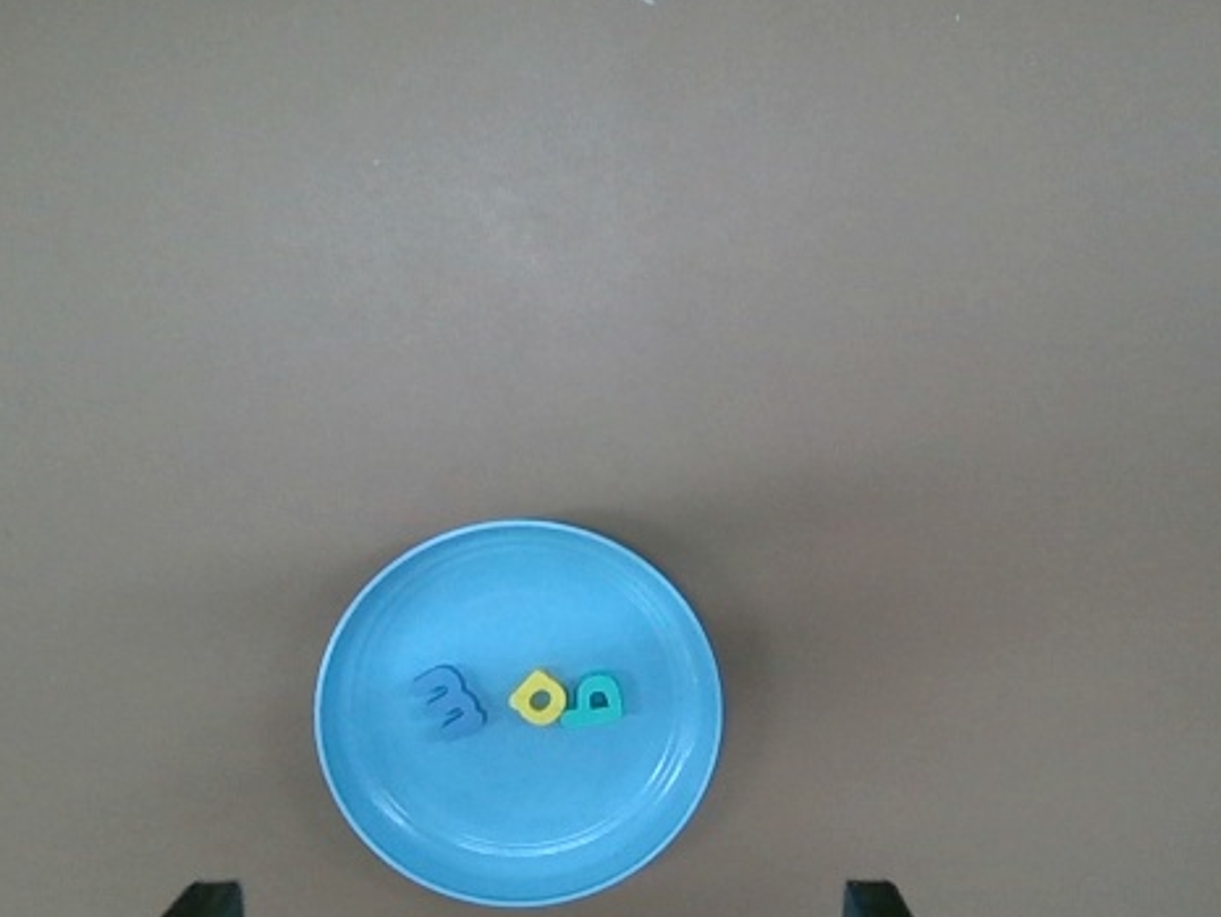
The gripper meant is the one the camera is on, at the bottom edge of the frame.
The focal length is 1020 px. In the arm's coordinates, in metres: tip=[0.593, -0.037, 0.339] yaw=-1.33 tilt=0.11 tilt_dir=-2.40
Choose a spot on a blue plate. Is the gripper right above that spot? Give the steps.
Blue plate: pixel (493, 808)
Spot straight below the gripper: (552, 524)
Error right in the picture ~ -0.035 m
Error up in the picture ~ -0.149 m
Picture right, in the arm's axes = (cos(yaw), sin(yaw)) = (cos(-1.33), sin(-1.33)) = (0.238, -0.971)
Picture up, in the arm's axes = (-sin(yaw), cos(yaw)) = (0.971, 0.238)
Move = error right * picture right + error up * picture up = -0.035 * (0.238, -0.971) + (-0.149) * (0.971, 0.238) = (-0.153, -0.001) m
New position = tip + move = (0.593, -0.037) + (-0.153, -0.001) = (0.440, -0.038) m
Distance to move = sqrt((-0.153)**2 + (-0.001)**2) = 0.153 m
Lined up (within 0.02 m)? 0.153 >= 0.02, so no
